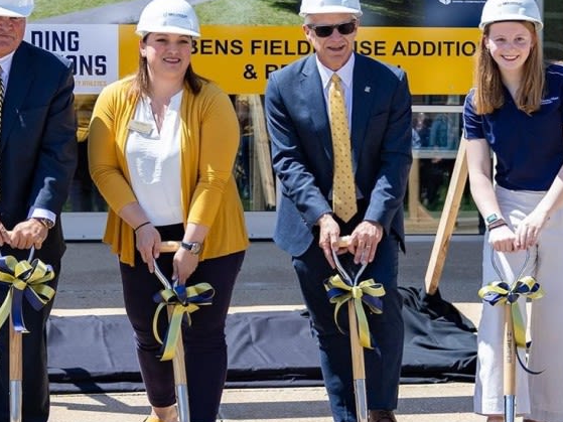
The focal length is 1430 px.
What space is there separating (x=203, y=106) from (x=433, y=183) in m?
6.04

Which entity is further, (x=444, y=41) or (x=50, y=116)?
(x=444, y=41)

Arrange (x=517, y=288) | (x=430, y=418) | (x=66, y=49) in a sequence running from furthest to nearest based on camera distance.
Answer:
(x=66, y=49) → (x=430, y=418) → (x=517, y=288)

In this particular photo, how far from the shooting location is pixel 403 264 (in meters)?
10.4

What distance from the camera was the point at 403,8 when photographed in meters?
9.38

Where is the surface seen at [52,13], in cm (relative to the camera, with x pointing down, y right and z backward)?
(-128, -148, -935)

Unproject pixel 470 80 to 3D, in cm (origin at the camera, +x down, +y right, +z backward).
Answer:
(-83, 120, -900)

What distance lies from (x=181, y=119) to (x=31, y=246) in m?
0.72

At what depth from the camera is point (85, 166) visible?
1080 cm

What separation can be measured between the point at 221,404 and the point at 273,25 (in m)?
3.37

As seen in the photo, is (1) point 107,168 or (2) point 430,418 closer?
(1) point 107,168

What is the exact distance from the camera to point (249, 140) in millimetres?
11061

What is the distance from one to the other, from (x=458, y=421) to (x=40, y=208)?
2186mm

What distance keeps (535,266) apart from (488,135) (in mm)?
524

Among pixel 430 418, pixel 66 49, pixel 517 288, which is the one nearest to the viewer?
pixel 517 288

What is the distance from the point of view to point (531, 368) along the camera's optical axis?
5.35 m

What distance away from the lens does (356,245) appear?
5.40 metres

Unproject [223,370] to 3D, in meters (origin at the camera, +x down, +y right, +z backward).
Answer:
(0.62, -0.22, -5.53)

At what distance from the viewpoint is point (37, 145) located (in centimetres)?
538

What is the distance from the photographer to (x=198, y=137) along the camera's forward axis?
5373 millimetres

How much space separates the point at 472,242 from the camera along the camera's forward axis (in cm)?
1141

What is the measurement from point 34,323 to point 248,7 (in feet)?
15.1

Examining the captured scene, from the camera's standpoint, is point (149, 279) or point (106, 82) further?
point (106, 82)
